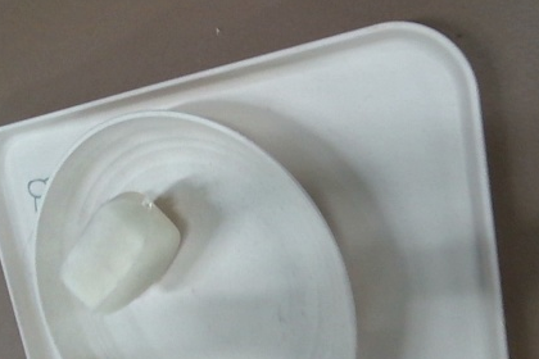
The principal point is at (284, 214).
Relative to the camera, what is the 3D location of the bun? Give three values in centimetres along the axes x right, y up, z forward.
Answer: (-8.0, -1.9, 24.5)
